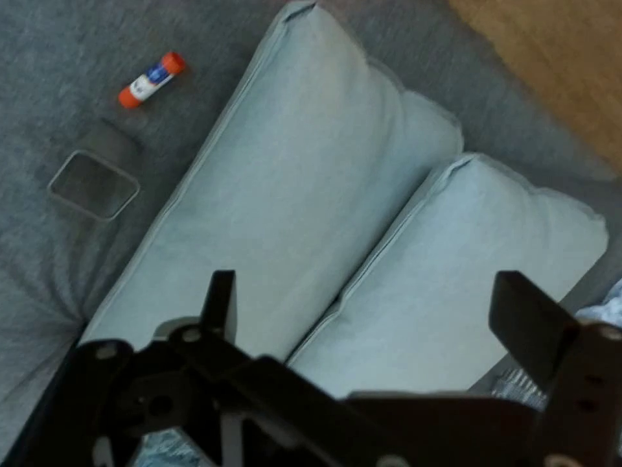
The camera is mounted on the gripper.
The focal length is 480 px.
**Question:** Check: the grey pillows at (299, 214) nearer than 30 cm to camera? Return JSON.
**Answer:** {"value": false}

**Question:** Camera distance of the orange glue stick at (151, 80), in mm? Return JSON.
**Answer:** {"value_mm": 619}

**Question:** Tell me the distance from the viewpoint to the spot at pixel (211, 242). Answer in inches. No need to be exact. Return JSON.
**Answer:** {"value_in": 25}

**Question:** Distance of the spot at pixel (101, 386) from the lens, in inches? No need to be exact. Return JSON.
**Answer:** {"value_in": 4}

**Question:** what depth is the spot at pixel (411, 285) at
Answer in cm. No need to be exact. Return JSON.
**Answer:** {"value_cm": 67}

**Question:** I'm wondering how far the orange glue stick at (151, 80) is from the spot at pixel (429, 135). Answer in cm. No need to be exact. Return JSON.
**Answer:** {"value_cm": 40}

